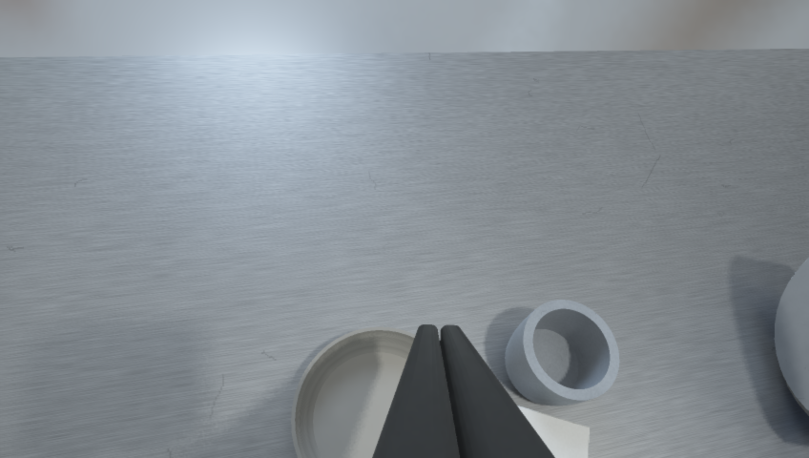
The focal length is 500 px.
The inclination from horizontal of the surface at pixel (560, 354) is 0 deg.
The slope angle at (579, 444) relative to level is 0 deg.
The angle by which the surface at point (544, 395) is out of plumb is 2 deg.
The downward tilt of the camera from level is 61 deg.
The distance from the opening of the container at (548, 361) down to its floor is 2.3 cm.
